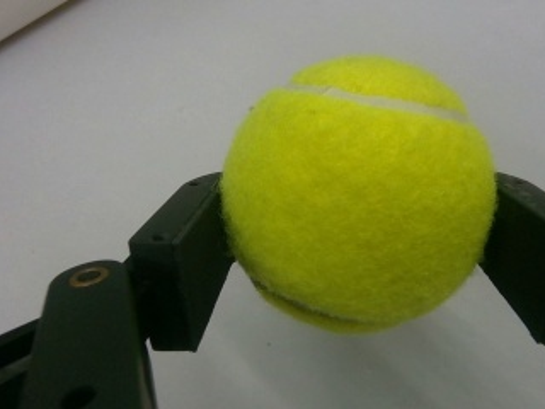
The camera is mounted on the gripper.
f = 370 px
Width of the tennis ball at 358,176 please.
I'd put it at 6.0 centimetres.
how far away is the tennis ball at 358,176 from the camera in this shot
7.1 centimetres or so.
